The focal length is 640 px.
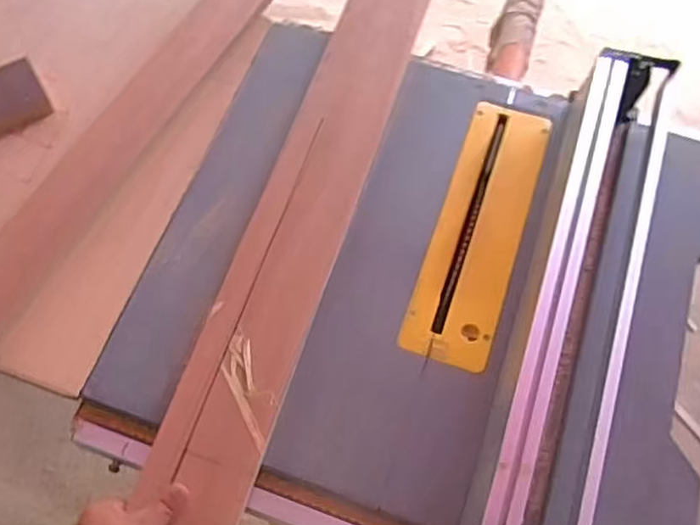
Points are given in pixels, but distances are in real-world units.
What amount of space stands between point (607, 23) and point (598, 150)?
6.892 feet

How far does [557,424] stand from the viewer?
669 millimetres

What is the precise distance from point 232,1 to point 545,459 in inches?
27.67

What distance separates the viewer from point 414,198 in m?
0.772

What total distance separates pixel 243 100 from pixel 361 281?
0.925 ft

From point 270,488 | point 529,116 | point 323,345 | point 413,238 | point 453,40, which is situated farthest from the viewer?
point 453,40

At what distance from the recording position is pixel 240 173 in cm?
76.1

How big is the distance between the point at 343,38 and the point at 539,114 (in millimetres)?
265

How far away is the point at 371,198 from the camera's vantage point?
29.92 inches

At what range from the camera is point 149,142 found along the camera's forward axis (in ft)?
2.473

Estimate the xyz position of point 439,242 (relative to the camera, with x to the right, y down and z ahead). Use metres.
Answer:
(0.098, -0.019, 0.753)

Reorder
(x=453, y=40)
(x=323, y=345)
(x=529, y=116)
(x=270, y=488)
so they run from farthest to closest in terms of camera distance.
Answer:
1. (x=453, y=40)
2. (x=529, y=116)
3. (x=323, y=345)
4. (x=270, y=488)

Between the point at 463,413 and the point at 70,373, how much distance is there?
40.7 cm

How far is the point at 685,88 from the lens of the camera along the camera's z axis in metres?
2.407

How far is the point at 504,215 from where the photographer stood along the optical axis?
2.560 feet

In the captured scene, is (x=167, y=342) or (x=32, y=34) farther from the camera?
(x=32, y=34)

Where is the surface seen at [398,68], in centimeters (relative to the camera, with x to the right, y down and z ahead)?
(5.5, -23.9, 85.9)

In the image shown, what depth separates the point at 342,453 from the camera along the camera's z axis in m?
0.627

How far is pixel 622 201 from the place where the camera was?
776mm

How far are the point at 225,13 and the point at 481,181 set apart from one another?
1.356 feet

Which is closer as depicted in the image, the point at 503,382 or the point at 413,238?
the point at 503,382

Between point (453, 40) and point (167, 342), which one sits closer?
point (167, 342)

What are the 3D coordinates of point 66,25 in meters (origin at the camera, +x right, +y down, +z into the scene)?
(-0.388, -0.318, 0.877)
